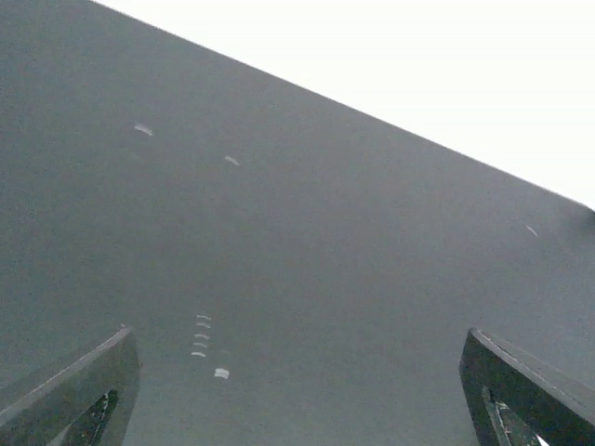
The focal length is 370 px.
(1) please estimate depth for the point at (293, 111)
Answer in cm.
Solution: The estimated depth of the point at (293, 111) from the camera is 46.2 cm.
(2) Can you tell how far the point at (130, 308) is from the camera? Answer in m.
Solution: The point at (130, 308) lies at roughly 0.245 m from the camera.
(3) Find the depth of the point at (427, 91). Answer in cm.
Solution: The point at (427, 91) lies at roughly 54.2 cm from the camera.
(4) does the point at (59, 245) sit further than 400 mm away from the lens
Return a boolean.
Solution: false
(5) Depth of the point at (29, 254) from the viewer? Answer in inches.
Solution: From the lens, the point at (29, 254) is about 9.2 in away.
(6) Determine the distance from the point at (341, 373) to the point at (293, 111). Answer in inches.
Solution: Between the point at (341, 373) and the point at (293, 111), the distance is 12.5 in.
